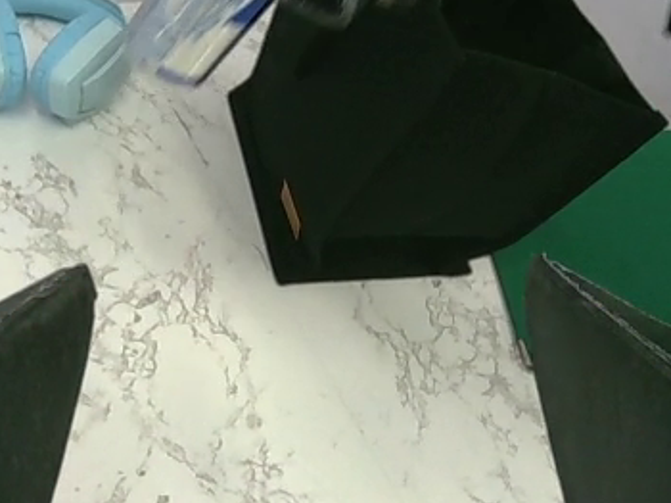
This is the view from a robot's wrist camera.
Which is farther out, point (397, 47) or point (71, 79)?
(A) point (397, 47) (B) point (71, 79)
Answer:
B
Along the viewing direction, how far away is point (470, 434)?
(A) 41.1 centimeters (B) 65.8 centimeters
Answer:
B
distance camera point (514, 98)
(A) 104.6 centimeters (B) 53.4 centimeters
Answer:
B
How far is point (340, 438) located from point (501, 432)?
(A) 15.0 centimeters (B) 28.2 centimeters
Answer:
A
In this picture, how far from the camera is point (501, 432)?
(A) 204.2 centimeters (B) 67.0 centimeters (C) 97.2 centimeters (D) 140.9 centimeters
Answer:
B
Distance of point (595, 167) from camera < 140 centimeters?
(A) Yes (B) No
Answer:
A
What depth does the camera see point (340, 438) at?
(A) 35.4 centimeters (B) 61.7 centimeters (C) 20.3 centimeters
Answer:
B
